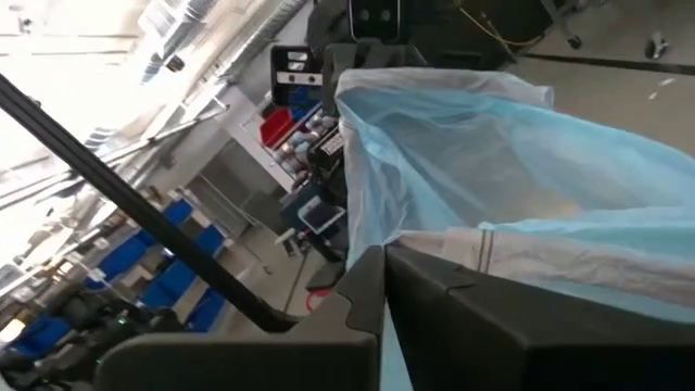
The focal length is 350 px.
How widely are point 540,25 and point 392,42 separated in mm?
4630

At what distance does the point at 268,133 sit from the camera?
4.331 metres

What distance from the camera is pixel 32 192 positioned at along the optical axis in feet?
10.091

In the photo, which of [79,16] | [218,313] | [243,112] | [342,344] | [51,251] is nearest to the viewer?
[342,344]

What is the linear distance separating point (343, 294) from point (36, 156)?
4.782 metres

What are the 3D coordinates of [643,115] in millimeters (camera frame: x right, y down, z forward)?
(1692, -474, 1996)

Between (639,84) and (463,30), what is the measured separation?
2394 millimetres

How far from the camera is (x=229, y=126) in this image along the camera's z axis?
491.9cm

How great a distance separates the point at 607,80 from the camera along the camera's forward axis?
2531mm

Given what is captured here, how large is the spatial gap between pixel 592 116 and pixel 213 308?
4.150 meters

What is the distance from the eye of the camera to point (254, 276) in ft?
16.208

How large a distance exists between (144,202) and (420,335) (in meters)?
0.702

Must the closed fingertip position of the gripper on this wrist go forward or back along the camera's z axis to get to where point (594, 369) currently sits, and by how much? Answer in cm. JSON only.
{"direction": "back", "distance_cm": 7.4}

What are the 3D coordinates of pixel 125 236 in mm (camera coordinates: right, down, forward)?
(-2273, 387, 3541)

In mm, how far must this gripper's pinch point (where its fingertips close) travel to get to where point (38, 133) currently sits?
737

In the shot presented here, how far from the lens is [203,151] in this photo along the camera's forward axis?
16.239 ft

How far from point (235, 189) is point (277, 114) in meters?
1.330

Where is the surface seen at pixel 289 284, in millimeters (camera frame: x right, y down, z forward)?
(-671, 967, 3954)

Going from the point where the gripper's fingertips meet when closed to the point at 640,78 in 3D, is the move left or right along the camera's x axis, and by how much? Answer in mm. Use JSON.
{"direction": "right", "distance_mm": 1898}

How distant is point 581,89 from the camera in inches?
107.31

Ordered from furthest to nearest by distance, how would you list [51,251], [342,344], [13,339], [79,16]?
[51,251] → [79,16] → [13,339] → [342,344]

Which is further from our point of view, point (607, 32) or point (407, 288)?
point (607, 32)

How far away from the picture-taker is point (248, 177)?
4.995 m

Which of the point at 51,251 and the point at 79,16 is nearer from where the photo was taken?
the point at 79,16

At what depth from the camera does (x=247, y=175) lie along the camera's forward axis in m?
4.988

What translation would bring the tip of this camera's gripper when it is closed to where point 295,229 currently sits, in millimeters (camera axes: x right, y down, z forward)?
(-440, 237, 2738)

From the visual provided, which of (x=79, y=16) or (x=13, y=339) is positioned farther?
(x=79, y=16)
